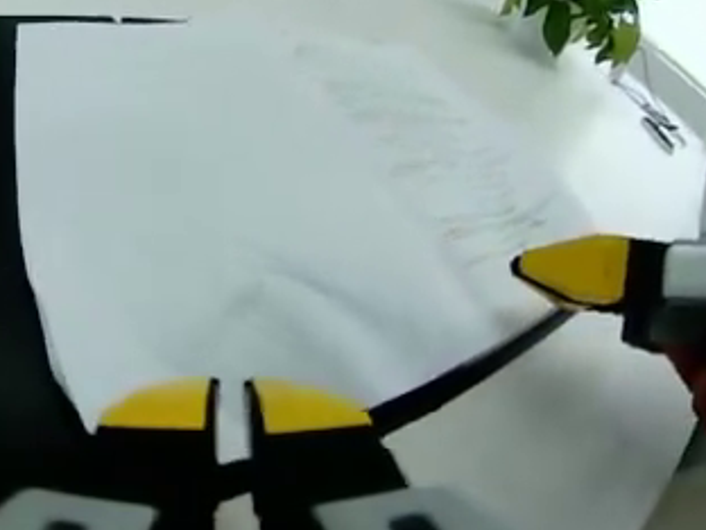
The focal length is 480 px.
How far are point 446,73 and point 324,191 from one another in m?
0.316

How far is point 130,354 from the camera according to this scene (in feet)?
0.476

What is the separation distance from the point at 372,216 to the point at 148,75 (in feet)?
0.514

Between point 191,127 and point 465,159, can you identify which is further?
point 465,159

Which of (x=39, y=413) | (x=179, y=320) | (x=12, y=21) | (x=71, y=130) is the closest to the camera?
(x=39, y=413)

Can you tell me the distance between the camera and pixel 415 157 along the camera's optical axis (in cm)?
30.0

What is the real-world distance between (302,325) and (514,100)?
45.4cm

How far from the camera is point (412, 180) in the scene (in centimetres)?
28.1

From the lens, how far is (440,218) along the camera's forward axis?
0.869ft

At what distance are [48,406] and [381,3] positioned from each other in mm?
637

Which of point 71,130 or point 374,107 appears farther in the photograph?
point 374,107

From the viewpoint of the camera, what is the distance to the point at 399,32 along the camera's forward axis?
0.517 m

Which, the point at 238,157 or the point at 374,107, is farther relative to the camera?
the point at 374,107

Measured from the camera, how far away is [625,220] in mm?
431

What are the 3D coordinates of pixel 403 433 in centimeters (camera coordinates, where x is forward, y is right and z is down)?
(18.0, 2.3, 6.6)

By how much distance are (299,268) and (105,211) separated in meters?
0.085

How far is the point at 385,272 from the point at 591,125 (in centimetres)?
56.4

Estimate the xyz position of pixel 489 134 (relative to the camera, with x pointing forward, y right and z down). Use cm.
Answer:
(38.1, 11.9, -10.2)

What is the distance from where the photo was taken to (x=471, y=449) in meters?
0.188

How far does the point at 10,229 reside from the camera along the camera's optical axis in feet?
0.492

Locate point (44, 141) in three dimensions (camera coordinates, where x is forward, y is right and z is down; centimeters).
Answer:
(18.3, -14.3, -5.4)

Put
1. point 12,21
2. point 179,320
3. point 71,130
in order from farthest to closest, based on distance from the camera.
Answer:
point 12,21 → point 71,130 → point 179,320

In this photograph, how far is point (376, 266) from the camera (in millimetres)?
220
